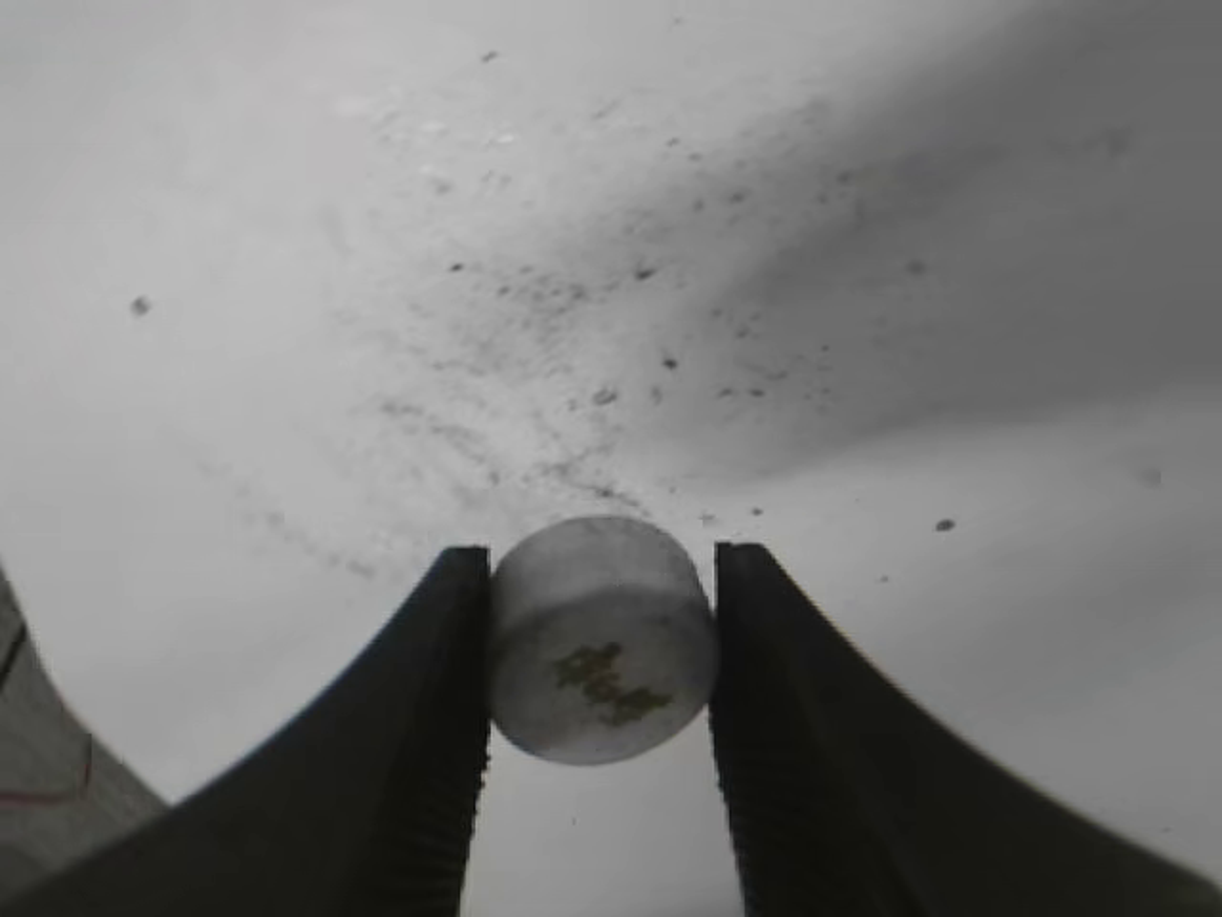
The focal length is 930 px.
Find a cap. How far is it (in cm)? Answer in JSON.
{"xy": [598, 640], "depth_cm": 10.3}
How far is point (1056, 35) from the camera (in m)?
0.115
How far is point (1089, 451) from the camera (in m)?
0.140
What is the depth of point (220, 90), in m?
0.138
